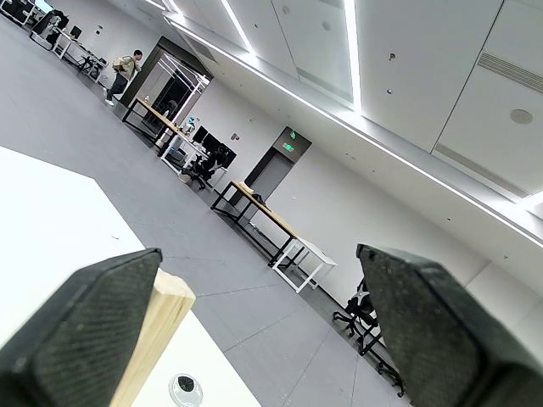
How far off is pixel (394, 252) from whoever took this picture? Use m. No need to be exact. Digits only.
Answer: 0.08
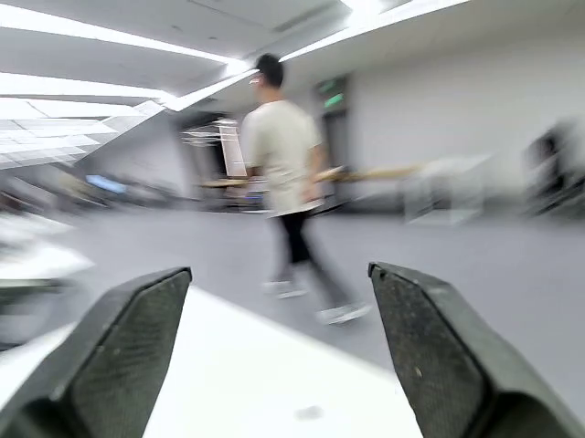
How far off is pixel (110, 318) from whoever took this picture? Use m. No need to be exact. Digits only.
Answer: 0.06
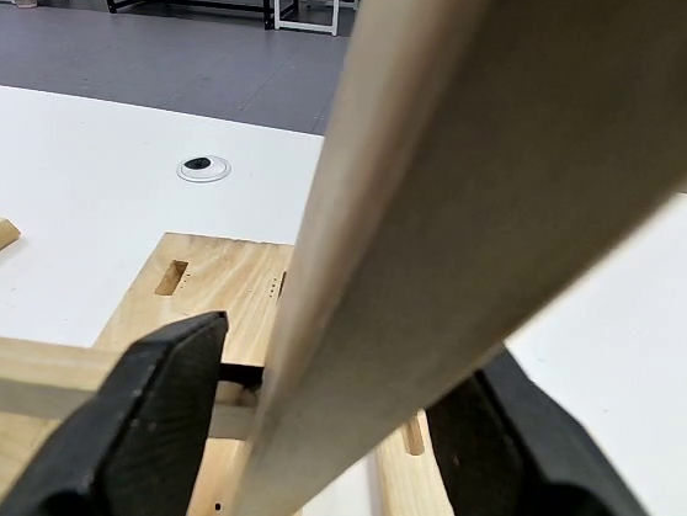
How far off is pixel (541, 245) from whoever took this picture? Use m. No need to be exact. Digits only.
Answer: 0.04
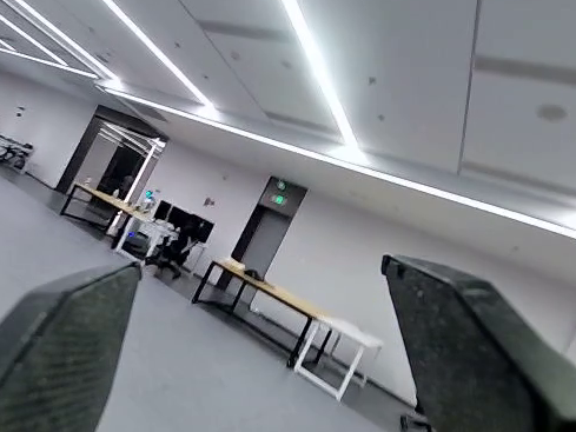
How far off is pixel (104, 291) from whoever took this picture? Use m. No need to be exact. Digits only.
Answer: 0.08
